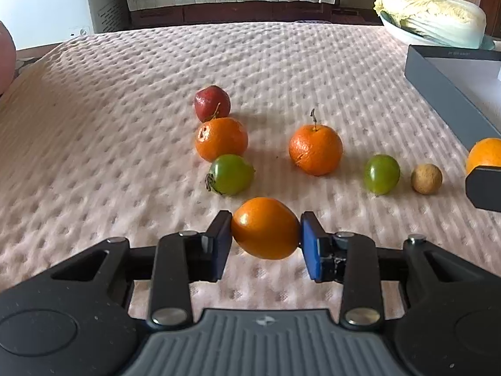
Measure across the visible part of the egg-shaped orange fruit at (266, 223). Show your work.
Physical size: about 2.8 cm
Edges: (263, 259), (269, 198)
Size in the image = sqrt((269 - 263)^2 + (259 - 198)^2) = 61 px
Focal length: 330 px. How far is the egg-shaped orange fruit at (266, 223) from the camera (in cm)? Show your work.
Distance from the camera = focal length * physical size / size in the image = 330 * 2.8 / 61 = 15.1 cm
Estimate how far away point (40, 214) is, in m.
0.202
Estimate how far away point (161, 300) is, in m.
0.066
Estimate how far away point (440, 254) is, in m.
0.084
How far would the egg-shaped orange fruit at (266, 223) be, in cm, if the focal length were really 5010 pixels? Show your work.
Distance from the camera = focal length * physical size / size in the image = 5010 * 2.8 / 61 = 230.0 cm
